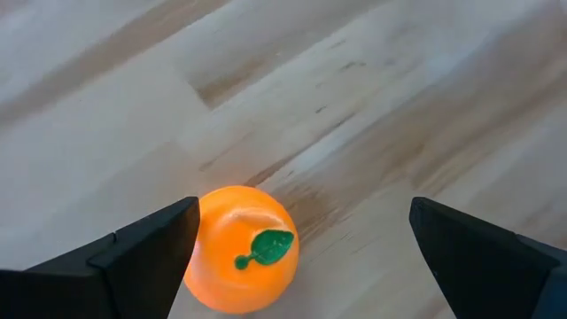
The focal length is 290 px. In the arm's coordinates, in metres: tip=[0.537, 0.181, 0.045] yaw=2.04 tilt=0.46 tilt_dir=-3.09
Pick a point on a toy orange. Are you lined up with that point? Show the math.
Toy orange: pixel (243, 264)
Spot straight below the gripper: (289, 204)
Gap right in the image ≈ -0.026 m
Gap up in the image ≈ -0.022 m
Image right, in the arm's axes = (cos(yaw), sin(yaw)) = (cos(2.04), sin(2.04)) = (-0.452, 0.892)
Image up, in the arm's axes = (-sin(yaw), cos(yaw)) = (-0.892, -0.452)
Move = gap right × image right + gap up × image up = -0.026 × (-0.452, 0.892) + (-0.022) × (-0.892, -0.452) = (0.031, -0.013) m
Target = tip + move = (0.537, 0.181) + (0.031, -0.013) = (0.568, 0.168) m
Distance to move = √(0.031² + (-0.013)²) = 0.034 m
Lined up (within 0.02 m)? 0.034 ≥ 0.02, so no
